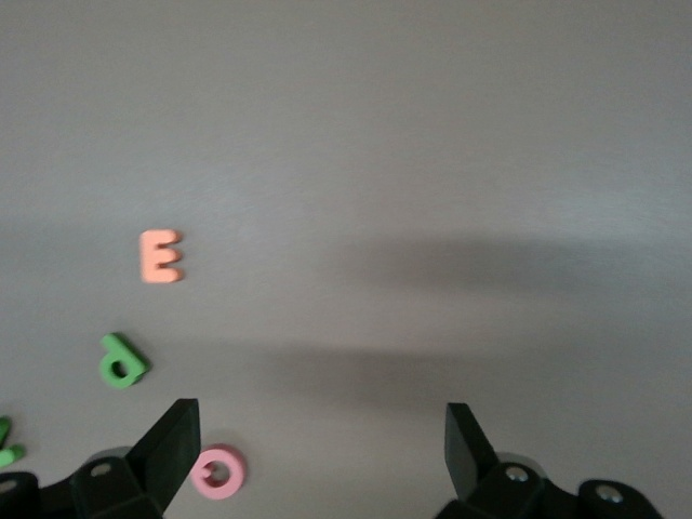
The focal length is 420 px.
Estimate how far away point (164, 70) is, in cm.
25.0
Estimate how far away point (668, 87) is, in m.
0.24
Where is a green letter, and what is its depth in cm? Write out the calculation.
Location: (122, 362)
Edge pixels: (101, 377), (133, 346)
Span in the image = √((133 − 101)² + (377 − 346)²) = 45 px
Physical span ≈ 2.7 cm
Depth = focal length × physical span ÷ span in the image = 420 × 2.7 ÷ 45 = 25.2 cm
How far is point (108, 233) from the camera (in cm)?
25.9
